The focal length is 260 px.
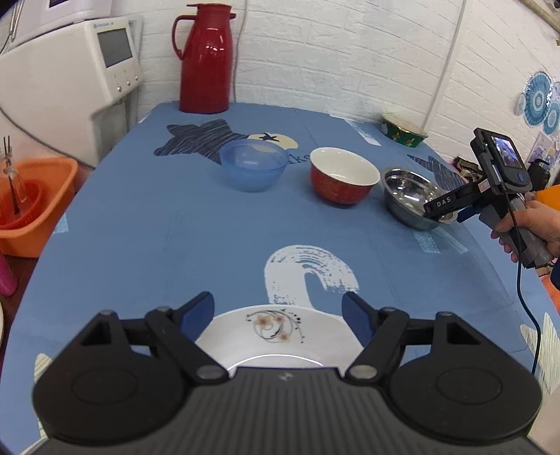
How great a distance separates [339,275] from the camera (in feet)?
0.926

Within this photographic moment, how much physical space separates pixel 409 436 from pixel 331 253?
10.66 inches

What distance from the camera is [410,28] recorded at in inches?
21.69

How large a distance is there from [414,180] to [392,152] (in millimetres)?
208

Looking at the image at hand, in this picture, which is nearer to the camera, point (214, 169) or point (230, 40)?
point (214, 169)

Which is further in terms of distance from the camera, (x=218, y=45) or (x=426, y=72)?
(x=426, y=72)

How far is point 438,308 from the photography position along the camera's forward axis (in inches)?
10.63

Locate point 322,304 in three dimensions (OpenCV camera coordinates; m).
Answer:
(0.033, 0.071, 0.251)

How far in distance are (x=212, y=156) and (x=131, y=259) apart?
9.47 inches

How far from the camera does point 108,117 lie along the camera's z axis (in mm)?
509

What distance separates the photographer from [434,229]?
389 millimetres

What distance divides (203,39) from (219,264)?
0.541m

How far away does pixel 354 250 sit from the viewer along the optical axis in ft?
1.037

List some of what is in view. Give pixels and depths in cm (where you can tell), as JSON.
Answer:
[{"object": "white plate", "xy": [277, 340], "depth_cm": 19.1}, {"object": "blue-covered bench", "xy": [210, 224], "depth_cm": 30.2}, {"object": "blue plastic bowl", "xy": [253, 169]}]

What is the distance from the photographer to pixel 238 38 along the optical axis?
1.812 ft

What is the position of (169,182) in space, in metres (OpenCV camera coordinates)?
(-0.174, -0.073, 0.346)

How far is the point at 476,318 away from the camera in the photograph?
10.45 inches

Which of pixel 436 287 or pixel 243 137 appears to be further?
pixel 243 137
